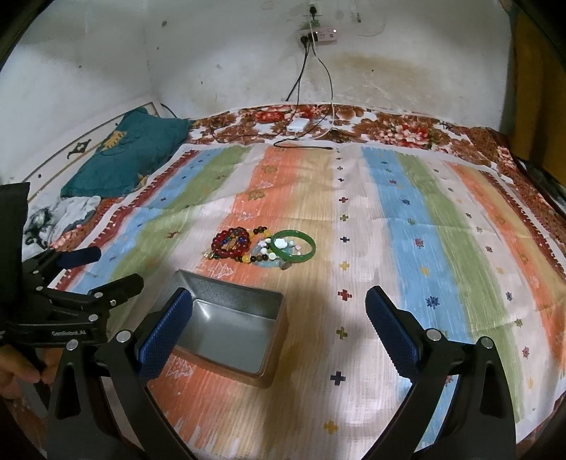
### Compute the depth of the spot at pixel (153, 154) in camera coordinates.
From the lens, the spot at pixel (153, 154) is about 69.1 cm away.

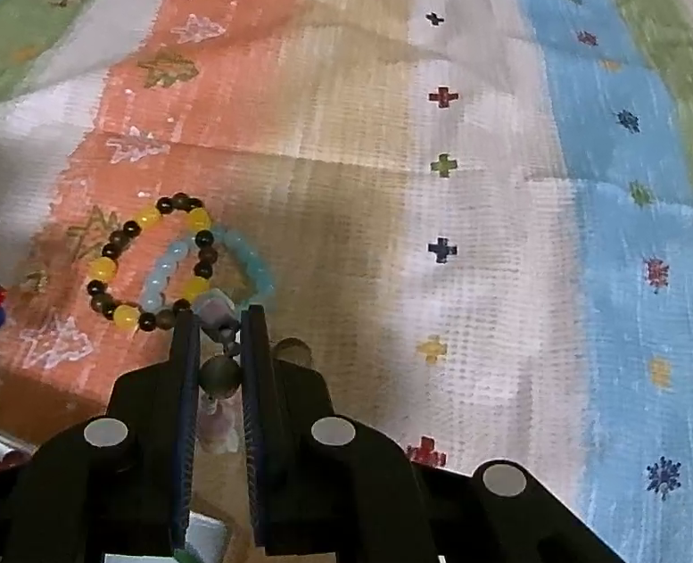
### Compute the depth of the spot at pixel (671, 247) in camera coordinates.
From the lens, the spot at pixel (671, 247) is about 30.8 cm away.

